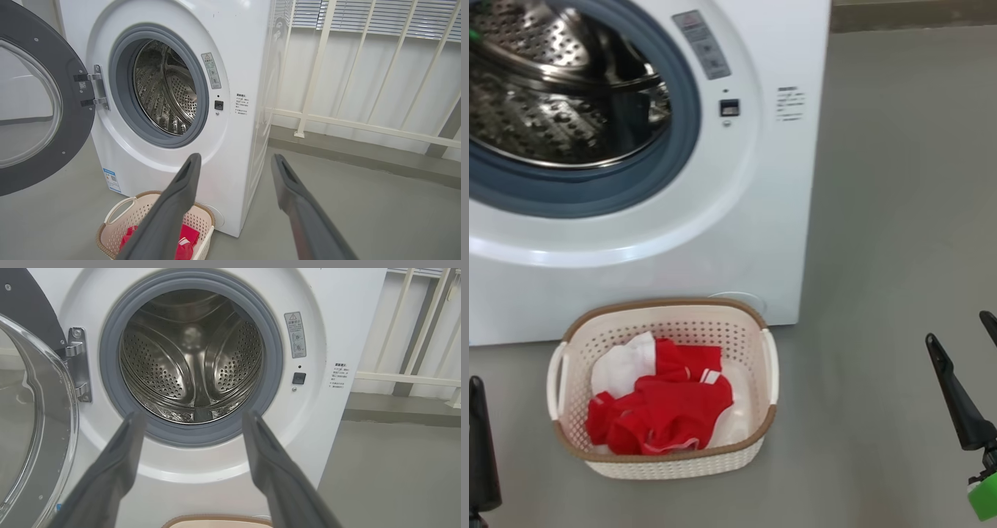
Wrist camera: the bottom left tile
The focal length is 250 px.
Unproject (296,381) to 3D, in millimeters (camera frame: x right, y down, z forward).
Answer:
(119, -31, 490)

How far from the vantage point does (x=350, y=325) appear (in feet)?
1.44

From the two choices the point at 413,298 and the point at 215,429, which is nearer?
the point at 215,429

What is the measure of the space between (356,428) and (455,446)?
1.396ft

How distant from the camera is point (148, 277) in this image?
1.231 ft

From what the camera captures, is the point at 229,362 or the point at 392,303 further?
the point at 392,303

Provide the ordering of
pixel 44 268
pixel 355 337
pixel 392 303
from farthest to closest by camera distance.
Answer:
pixel 392 303, pixel 355 337, pixel 44 268

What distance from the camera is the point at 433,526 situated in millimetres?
843

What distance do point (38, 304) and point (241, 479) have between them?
0.48 meters

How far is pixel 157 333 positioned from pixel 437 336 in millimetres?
1562

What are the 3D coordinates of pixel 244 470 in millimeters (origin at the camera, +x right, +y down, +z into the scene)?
(27, 150, 546)

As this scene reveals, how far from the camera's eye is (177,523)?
0.55 metres

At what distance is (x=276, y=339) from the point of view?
1.468ft

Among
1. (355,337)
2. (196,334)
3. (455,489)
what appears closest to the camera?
(355,337)

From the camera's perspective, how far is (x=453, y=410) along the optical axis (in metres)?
1.56

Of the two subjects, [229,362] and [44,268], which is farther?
[229,362]

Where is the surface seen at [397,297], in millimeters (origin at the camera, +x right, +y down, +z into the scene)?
(865, -522, 1381)

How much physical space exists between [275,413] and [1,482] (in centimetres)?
44.2

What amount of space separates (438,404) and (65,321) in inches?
76.53

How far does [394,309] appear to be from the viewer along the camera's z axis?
1.41 meters

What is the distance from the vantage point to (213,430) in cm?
52.5

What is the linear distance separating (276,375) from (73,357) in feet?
1.18

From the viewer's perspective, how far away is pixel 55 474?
30.1 centimetres
